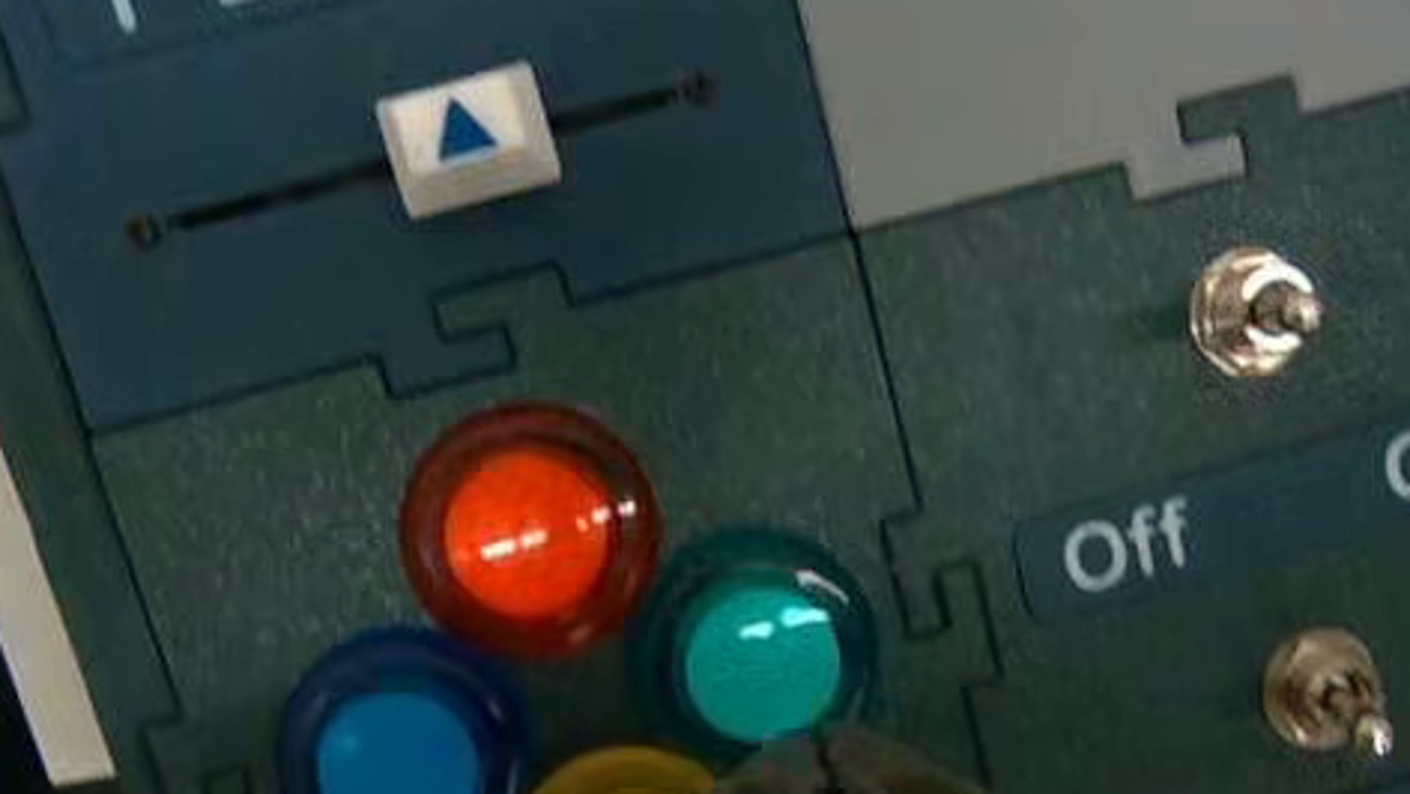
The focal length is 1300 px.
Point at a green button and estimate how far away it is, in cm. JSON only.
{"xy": [760, 640], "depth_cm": 16.3}
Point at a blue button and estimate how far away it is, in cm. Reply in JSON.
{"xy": [398, 756], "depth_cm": 16.0}
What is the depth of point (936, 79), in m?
0.164
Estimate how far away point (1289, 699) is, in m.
0.179
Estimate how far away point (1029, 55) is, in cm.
16.5
